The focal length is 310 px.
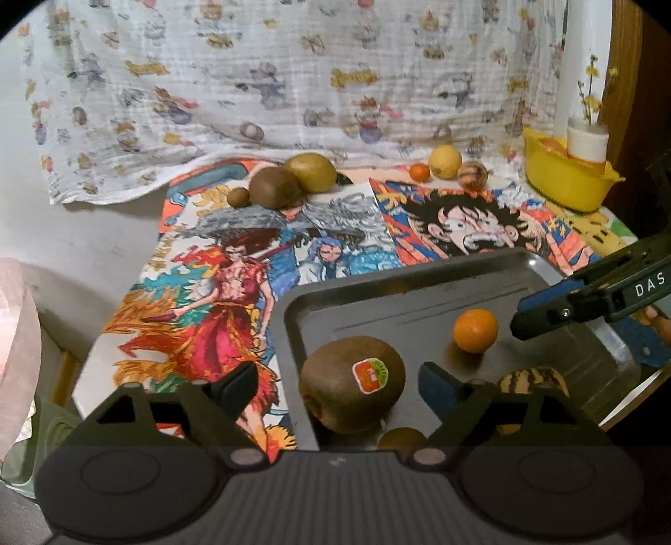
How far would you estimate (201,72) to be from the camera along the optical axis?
0.332 metres

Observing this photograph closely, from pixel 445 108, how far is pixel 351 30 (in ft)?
0.662

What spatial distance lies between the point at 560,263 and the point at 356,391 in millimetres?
317

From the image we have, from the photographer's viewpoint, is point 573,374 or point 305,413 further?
point 573,374

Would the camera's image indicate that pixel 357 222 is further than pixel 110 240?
No

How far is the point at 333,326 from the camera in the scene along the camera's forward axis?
0.798ft

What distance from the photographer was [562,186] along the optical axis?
41.0cm

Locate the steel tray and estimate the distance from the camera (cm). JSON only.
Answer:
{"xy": [419, 268], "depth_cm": 28.2}

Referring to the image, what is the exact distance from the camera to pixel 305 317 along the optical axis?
25.0 cm

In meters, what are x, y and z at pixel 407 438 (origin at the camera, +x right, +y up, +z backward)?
(0.038, -0.080, -0.153)

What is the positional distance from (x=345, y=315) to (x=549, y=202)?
0.466 m

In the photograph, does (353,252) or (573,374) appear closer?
(573,374)

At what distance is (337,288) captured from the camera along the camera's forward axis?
0.260 meters

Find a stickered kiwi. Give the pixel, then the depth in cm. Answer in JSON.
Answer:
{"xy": [352, 384], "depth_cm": 15.7}

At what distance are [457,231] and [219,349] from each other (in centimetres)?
29.5

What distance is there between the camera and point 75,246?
0.489m

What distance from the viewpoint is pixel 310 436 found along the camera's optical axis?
0.537ft

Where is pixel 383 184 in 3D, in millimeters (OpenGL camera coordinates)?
(63, 151, -422)

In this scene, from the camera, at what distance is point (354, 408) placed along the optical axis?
0.156 m
